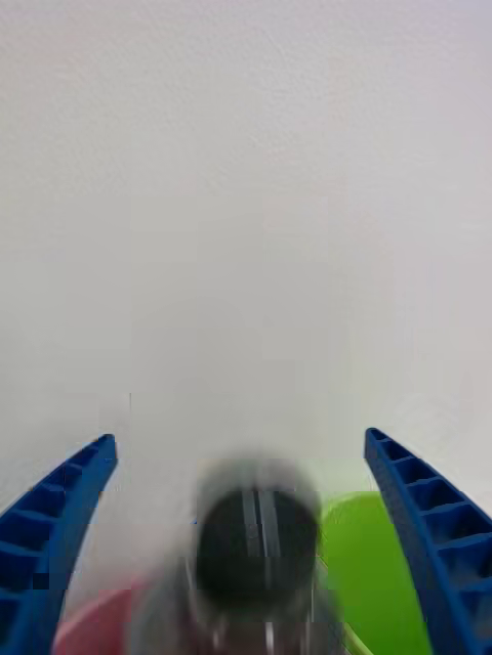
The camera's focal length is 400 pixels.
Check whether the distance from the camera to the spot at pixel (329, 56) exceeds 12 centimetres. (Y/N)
Y
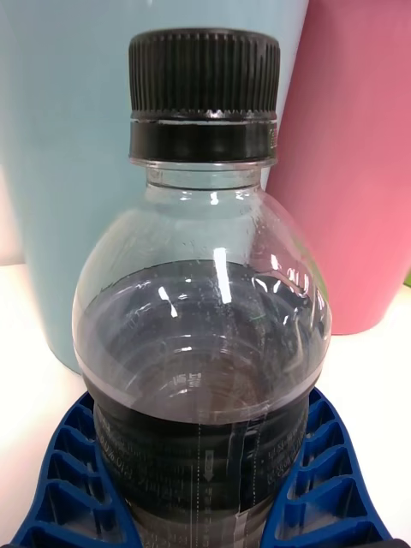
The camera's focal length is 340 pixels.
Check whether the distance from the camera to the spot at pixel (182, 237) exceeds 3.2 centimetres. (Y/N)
Y
